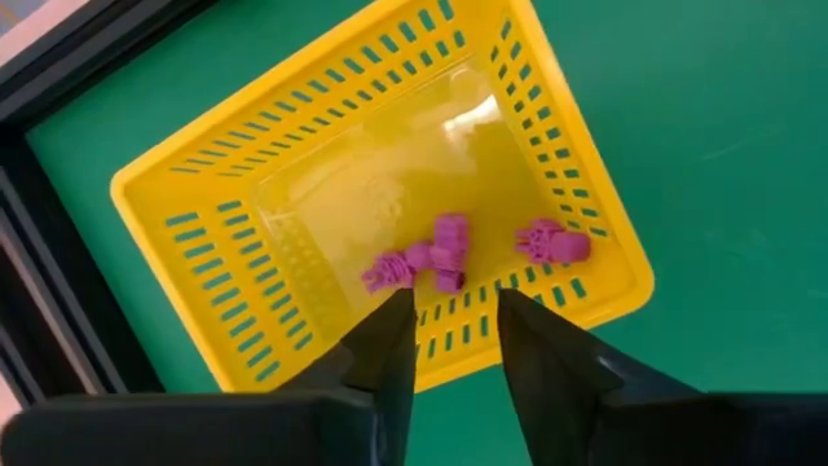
### Would you need to slide right to line up with the yellow tray at pixel (181, 168)? (Y/N)
N

### How far ahead, along the approach direction, is the yellow tray at pixel (181, 168) from the gripper fingers?
1.8 inches

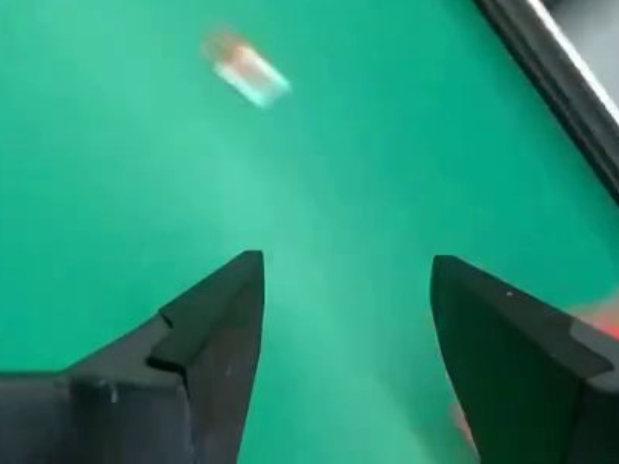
### Would you need to slide right to line up with the orange-red trinket at pixel (244, 69)? (Y/N)
N

### How far ahead, along the approach direction, is the orange-red trinket at pixel (244, 69) from the gripper fingers?
7.4 inches

